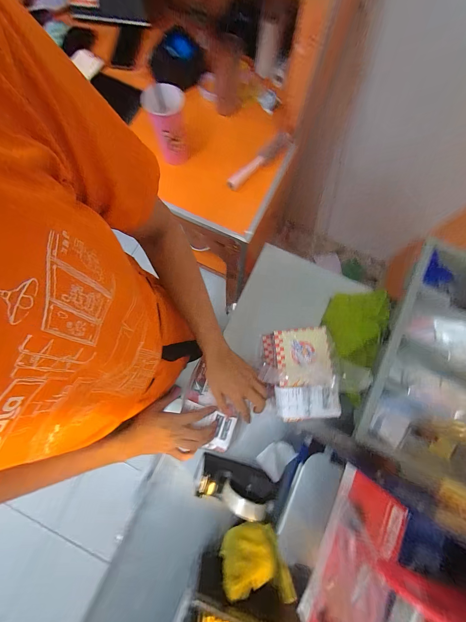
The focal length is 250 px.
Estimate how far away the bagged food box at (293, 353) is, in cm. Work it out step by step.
Edge pixels: (261, 357), (332, 358)
Physical size ≈ 14.6 cm
Size in pixels = √((332 − 261)² + (358 − 357)²) = 71 px
Depth = focal length × physical size / size in pixels = 250 × 14.6 / 71 = 51.4 cm
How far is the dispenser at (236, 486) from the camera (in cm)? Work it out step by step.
Edge pixels: (197, 475), (273, 501)
Physical size ≈ 16.2 cm
Size in pixels = √((273 − 197)² + (501 − 475)²) = 80 px
Depth = focal length × physical size / size in pixels = 250 × 16.2 / 80 = 50.6 cm
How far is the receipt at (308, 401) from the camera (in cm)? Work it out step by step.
Edge pixels: (275, 404), (340, 402)
Physical size ≈ 12.4 cm
Size in pixels = √((340 − 275)² + (404 − 402)²) = 65 px
Depth = focal length × physical size / size in pixels = 250 × 12.4 / 65 = 47.7 cm
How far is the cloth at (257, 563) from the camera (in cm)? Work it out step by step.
Edge pixels: (244, 522), (244, 599)
Physical size ≈ 14.4 cm
Size in pixels = 599 − 522 = 77 px
Depth = focal length × physical size / size in pixels = 250 × 14.4 / 77 = 46.8 cm
